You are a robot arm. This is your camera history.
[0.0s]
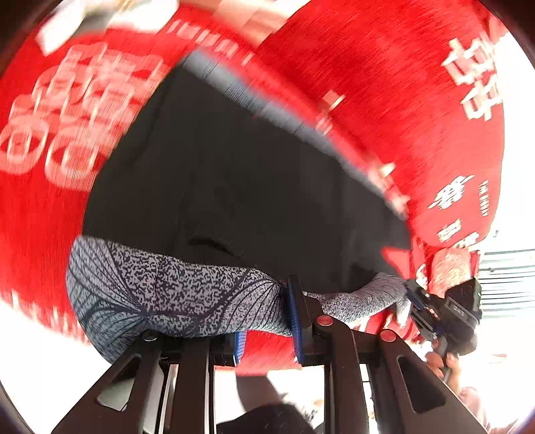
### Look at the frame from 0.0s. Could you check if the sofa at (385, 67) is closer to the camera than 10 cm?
no

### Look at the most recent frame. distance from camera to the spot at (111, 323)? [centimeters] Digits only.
6.1

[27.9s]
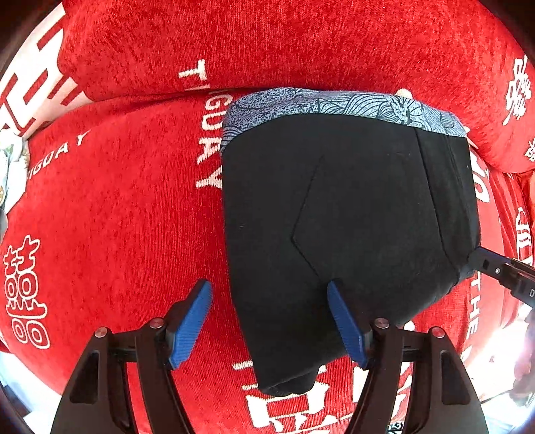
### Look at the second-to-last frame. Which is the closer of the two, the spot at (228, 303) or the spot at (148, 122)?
spot at (228, 303)

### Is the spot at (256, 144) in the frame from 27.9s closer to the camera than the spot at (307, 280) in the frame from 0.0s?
yes

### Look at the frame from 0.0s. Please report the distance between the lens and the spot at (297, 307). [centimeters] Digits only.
9.0

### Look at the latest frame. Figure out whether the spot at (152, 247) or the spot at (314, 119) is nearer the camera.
spot at (314, 119)

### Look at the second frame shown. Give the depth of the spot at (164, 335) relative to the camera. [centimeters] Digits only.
6.7

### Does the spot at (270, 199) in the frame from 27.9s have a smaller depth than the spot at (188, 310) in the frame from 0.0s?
no

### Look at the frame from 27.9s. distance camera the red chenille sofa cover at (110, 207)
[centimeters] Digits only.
17.7

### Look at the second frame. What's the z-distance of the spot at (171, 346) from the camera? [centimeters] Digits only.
6.4

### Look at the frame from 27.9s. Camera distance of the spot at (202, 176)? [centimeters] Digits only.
18.5

